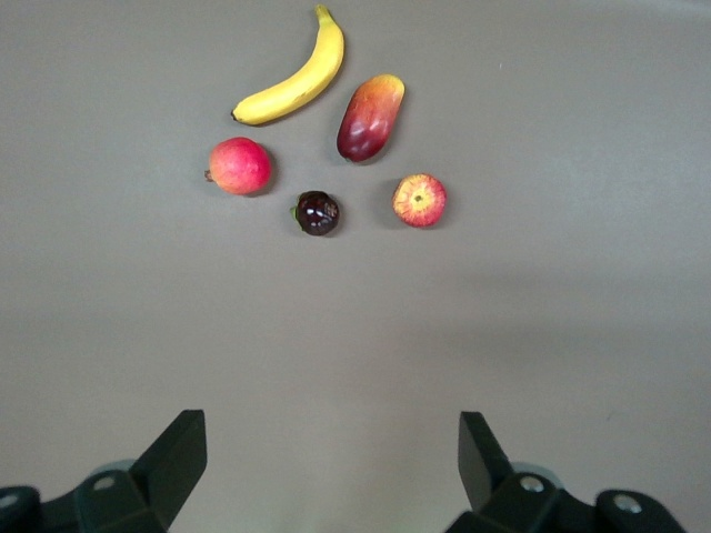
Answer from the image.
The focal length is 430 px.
Please estimate the real-world length of the mango-like fruit at <373, 106>, taking its longest visible dimension. I need it in millimetres. Reply in plain English. I'd put the mango-like fruit at <373, 106> at 119 mm.
I'm about to grab the mango-like fruit at <373, 106>. How wide is it? I need it in millimetres. Reply in plain English. About 63 mm across.
Teleop here, how wide is the small red-and-yellow apple at <420, 193> so I can set the jaws? I need it in millimetres. Reply in plain English. About 65 mm, judging by the image.
I'd like to know the distance between the small red-and-yellow apple at <420, 193> and the banana at <284, 97>. I need it in millimetres. Reply in plain English. I get 221 mm.
